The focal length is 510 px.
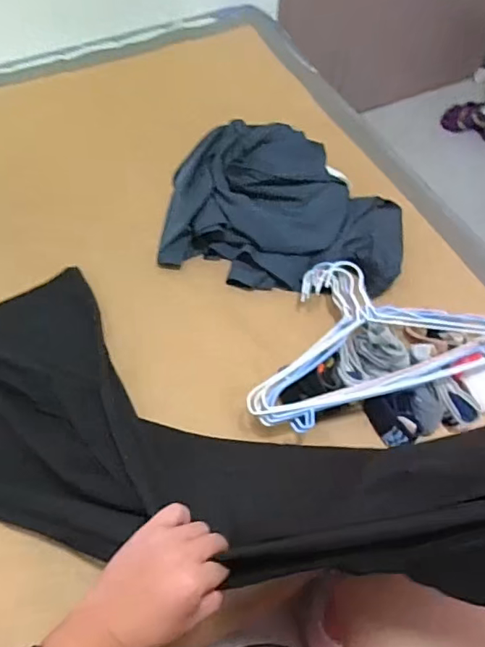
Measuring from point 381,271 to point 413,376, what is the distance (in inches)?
7.37

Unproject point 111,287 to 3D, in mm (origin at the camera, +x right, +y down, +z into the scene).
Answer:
(-208, -56, 815)

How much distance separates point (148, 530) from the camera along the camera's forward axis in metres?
0.47

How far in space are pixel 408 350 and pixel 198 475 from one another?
0.35m

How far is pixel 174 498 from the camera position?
595 millimetres

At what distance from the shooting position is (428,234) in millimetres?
883

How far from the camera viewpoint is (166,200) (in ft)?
2.95

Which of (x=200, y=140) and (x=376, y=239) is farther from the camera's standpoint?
(x=200, y=140)

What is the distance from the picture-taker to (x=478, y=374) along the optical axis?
2.366 feet

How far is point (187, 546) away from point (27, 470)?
0.31 metres

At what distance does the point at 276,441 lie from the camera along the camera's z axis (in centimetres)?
68.7

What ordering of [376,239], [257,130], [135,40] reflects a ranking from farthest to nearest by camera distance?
[135,40] → [257,130] → [376,239]

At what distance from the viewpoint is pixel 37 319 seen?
30.83 inches

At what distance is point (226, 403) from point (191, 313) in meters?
0.16

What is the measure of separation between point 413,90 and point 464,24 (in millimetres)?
217

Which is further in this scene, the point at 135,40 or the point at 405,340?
the point at 135,40

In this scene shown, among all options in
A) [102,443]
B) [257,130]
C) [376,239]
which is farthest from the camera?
[257,130]

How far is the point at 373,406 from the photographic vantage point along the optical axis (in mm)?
705

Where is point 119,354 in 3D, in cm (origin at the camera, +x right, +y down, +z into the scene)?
(-18.0, 4.7, 74.4)

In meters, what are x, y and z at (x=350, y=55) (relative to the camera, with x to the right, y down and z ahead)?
(0.325, -0.801, 1.558)

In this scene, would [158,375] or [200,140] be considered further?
[200,140]

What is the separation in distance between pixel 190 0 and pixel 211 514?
1.41m

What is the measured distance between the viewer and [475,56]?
5.399 feet
